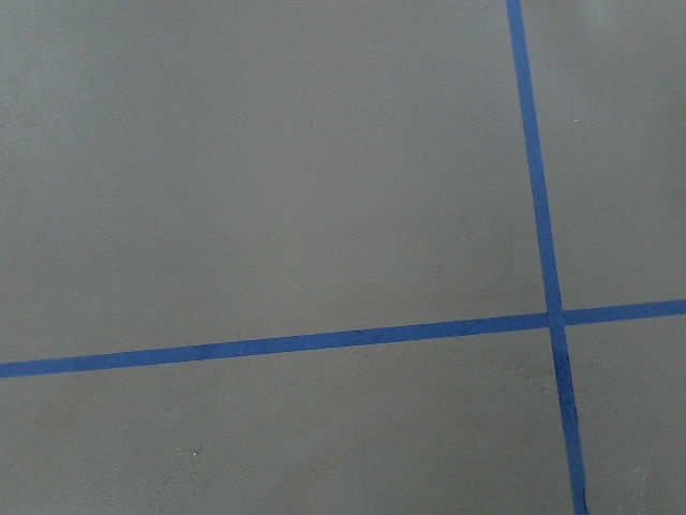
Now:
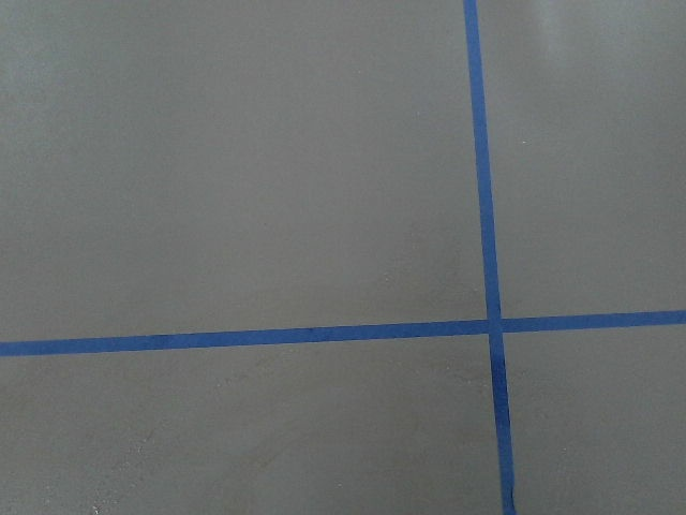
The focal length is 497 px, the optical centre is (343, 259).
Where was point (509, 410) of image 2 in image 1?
[576, 408]
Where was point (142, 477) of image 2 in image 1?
[194, 493]
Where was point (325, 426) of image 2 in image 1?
[380, 432]
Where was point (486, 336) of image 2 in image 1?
[546, 330]
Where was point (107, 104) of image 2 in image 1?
[135, 108]
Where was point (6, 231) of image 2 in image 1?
[41, 245]
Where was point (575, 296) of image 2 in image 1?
[640, 283]
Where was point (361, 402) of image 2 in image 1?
[417, 406]
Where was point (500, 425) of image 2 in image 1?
[566, 424]
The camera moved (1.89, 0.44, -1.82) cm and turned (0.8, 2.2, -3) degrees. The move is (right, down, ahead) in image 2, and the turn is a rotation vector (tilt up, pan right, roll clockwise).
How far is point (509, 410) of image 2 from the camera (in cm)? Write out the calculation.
Match in image 1: (576, 408)
Lens distortion: small
Without the rotation = (576, 408) rotated by (-0.8, -2.2, 3) degrees = (546, 424)
Shift in x = 546 − 509 = 37 px
Pixels from centre = 546 − 343 = 203 px
Depth = (focal length × move right − pixels from centre × move ahead) / shift = (497 × 1.89 − 203 × (-1.82)) / 37 = (939.33 − (-369.46)) / 37 = 1308.79 / 37 = 35.4 cm
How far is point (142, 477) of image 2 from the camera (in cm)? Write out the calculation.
Match in image 1: (194, 493)
Lens distortion: small
Without the rotation = (194, 493) rotated by (-0.8, -2.2, 3) degrees = (159, 496)
Shift in y = 496 − 477 = 19 px
Pixels from centre = 496 − 259 = 237 px
Depth = (focal length × move down − pixels from centre × move ahead) / shift = (497 × 0.44 − 237 × (-1.82)) / 19 = (218.68 − (-431.34)) / 19 = 650.02 / 19 = 34.2 cm
